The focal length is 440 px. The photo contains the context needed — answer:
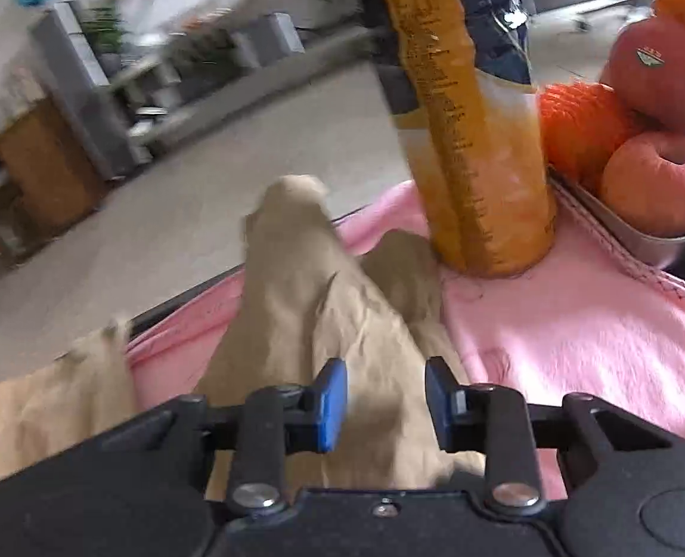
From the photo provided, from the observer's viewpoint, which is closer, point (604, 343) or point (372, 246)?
point (604, 343)

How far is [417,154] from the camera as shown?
21.8 centimetres

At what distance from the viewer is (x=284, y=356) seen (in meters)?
0.194

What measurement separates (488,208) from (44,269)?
207.6 cm

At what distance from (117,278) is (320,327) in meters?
1.313

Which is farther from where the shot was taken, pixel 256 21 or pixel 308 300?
pixel 256 21

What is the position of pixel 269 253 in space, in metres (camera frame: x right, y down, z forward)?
(-0.039, -0.013, 0.237)

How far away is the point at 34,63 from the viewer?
1.551m

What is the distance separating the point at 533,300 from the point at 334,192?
94.5cm

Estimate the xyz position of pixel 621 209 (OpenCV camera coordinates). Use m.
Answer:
(0.153, -0.038, 0.210)

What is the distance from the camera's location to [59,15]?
1.406 metres

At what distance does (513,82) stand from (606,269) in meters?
0.118

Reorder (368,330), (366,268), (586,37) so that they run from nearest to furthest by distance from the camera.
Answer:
(368,330)
(366,268)
(586,37)

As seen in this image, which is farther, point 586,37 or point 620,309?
point 586,37

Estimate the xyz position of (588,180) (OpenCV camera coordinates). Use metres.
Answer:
(0.148, -0.060, 0.237)

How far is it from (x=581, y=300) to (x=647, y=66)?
0.480ft

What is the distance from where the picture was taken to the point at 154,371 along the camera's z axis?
0.309 metres

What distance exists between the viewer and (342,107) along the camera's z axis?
155.4cm

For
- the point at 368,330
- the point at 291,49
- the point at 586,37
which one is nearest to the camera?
the point at 368,330

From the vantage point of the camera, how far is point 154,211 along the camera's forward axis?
61.27 inches

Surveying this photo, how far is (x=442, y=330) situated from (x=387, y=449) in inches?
3.74

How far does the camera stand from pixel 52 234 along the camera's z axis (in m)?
1.888

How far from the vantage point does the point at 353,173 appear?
1168 millimetres
